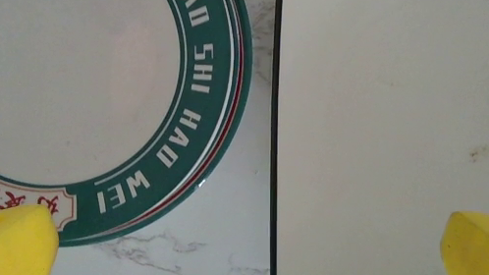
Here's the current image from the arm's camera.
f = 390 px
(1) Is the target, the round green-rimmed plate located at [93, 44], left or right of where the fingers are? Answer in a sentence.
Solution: Compared with the jaws, the round green-rimmed plate located at [93, 44] is off to the left.
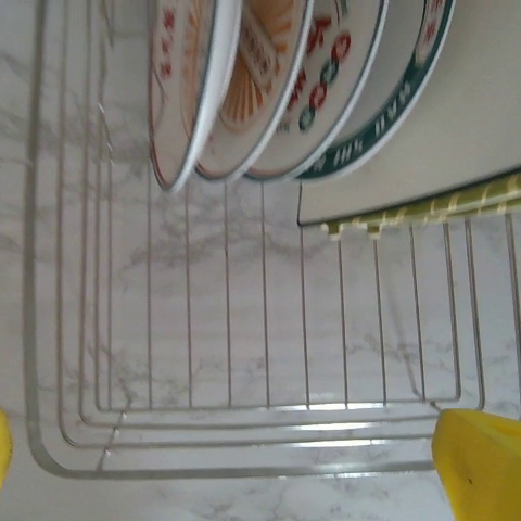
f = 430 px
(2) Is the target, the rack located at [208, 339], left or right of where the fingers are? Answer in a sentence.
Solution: Compared with the jaws, the rack located at [208, 339] is off to the left.
